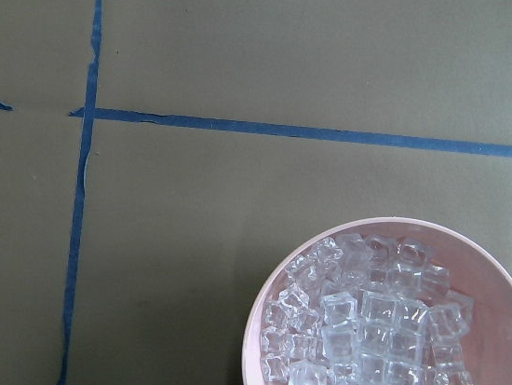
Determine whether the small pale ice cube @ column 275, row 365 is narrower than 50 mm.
yes
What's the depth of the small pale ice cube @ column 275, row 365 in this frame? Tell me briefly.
343 mm from the camera.
